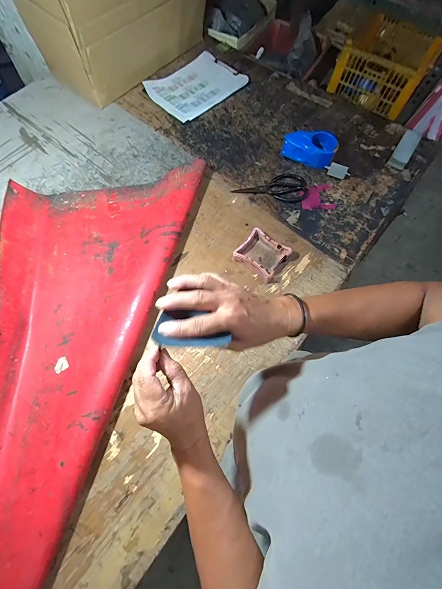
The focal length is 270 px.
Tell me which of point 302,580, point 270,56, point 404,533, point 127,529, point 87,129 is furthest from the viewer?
point 270,56

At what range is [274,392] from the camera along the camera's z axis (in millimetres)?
360

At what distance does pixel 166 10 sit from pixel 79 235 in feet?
2.337

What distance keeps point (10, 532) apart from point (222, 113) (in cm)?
116.6

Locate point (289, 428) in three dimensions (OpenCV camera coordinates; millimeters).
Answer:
(75, 147, 294)

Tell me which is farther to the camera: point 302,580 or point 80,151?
point 80,151

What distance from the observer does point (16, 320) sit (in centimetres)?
59.1

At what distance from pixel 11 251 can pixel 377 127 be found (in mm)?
1151

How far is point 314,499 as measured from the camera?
0.675ft

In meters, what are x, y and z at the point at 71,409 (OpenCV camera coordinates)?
(-0.298, 0.229, 0.535)

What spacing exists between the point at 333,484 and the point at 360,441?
4.0 centimetres

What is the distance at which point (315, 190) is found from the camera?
31.49 inches

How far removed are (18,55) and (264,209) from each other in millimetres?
1094

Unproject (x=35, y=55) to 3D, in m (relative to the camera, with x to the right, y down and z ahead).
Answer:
(-0.652, -0.841, 0.948)

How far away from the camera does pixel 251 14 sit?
1.070 m

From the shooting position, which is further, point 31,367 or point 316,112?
point 316,112

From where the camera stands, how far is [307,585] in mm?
178

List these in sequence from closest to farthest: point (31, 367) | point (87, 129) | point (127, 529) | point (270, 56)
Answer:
1. point (127, 529)
2. point (31, 367)
3. point (87, 129)
4. point (270, 56)

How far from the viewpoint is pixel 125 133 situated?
0.860m

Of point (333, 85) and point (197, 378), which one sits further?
point (333, 85)

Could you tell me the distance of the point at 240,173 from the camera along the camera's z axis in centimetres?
82.3

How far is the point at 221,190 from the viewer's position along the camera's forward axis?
79.7 cm

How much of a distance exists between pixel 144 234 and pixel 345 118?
75.5cm
